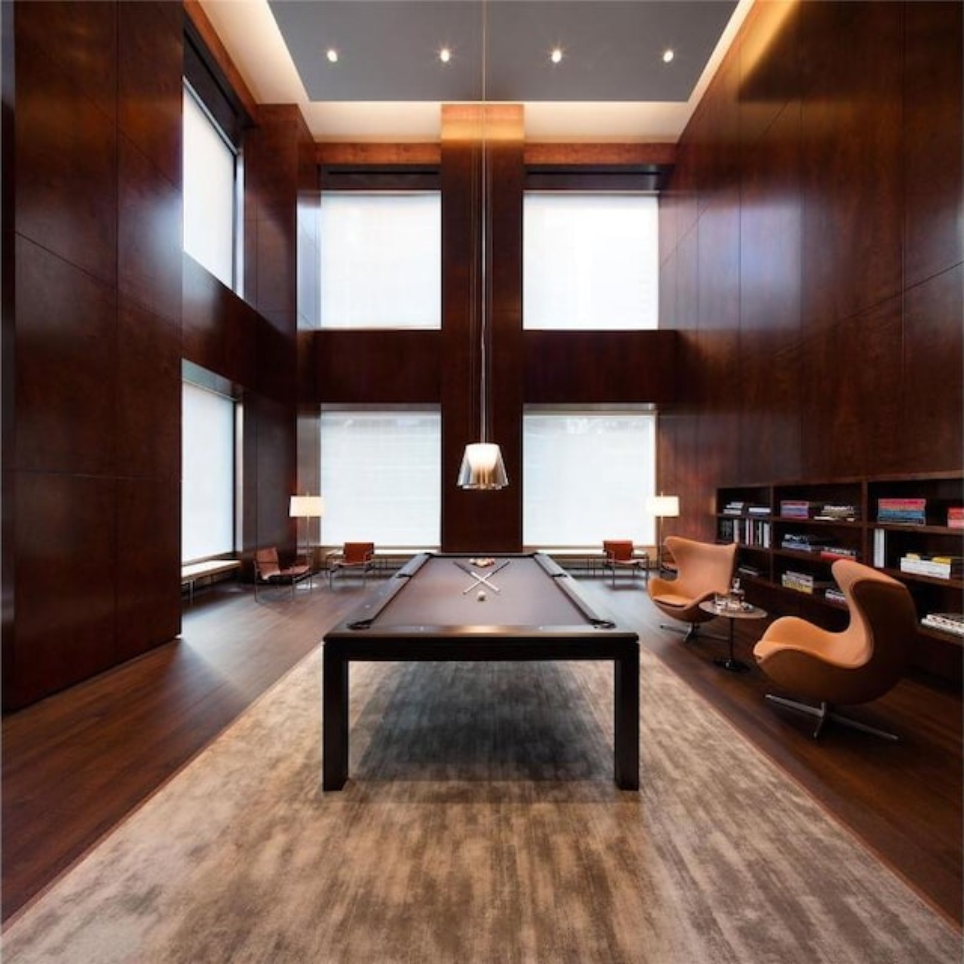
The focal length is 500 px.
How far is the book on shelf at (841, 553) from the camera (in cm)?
440.6
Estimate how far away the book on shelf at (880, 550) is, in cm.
388.1
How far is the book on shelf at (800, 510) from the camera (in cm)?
484.0
